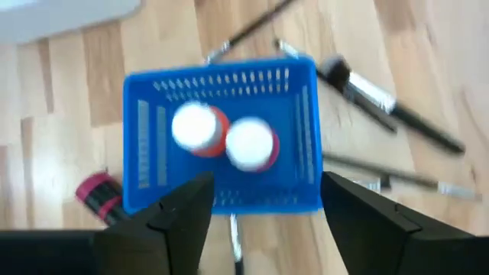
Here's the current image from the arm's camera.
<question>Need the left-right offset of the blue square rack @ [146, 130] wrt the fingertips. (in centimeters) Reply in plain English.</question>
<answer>10.0 centimeters left or so.</answer>
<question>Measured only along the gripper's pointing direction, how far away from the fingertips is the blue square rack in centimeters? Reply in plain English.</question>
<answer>Roughly 11.6 centimeters.</answer>
